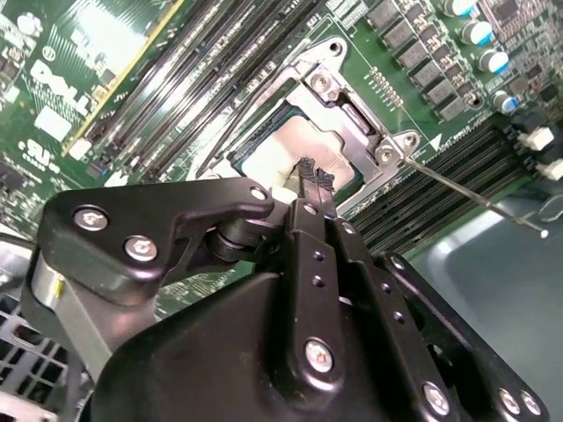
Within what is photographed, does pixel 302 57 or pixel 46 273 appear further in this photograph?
pixel 302 57

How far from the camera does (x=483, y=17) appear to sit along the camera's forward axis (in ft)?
0.450

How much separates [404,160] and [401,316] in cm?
9.9

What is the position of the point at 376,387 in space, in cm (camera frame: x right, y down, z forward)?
(1.9, 3.6, 7.0)

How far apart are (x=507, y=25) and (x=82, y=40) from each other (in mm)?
173

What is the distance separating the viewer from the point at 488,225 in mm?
186

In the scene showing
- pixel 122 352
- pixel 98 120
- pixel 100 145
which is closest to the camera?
pixel 122 352

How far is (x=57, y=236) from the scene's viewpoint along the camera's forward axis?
0.065m

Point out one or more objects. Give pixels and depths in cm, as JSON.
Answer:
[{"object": "thin metal locking lever", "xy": [445, 181], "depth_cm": 14.0}, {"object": "cpu cover", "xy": [352, 115], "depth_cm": 15.3}]

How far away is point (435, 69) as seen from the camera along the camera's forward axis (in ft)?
0.466

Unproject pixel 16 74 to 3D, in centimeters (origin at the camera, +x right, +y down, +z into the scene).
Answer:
(-11.4, -5.9, 14.9)

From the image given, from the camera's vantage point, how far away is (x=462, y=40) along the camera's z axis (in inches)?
5.55

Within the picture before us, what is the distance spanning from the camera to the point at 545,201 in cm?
16.6

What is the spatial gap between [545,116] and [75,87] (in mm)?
213

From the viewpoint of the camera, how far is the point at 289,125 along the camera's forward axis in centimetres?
15.4

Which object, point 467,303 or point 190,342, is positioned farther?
point 467,303

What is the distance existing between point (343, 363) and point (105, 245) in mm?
50

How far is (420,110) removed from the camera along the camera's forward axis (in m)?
0.158
